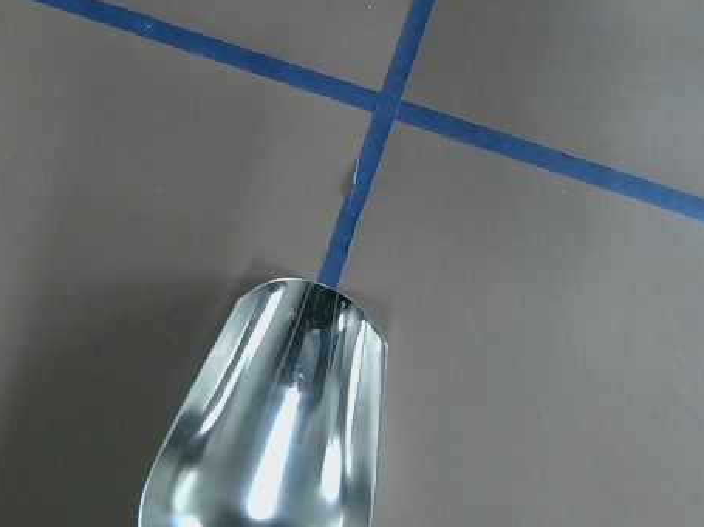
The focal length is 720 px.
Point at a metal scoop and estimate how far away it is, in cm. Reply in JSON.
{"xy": [263, 470], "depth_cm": 31.0}
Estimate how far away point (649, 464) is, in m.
0.335
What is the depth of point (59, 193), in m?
0.337
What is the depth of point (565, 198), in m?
0.334
